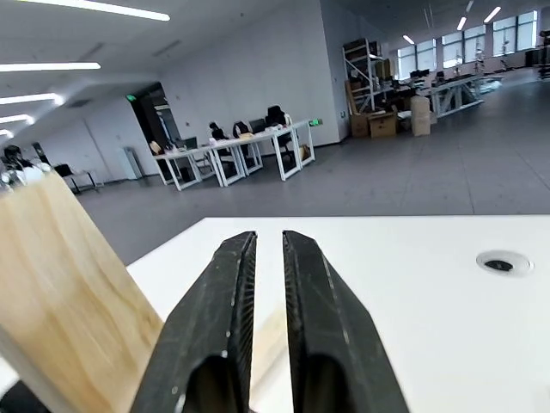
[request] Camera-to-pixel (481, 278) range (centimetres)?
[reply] About 32.0 centimetres.
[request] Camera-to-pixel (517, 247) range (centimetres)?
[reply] About 35.2 centimetres.
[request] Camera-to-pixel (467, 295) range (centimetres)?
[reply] About 30.2 centimetres.
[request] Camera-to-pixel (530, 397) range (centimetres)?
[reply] About 19.4 centimetres.
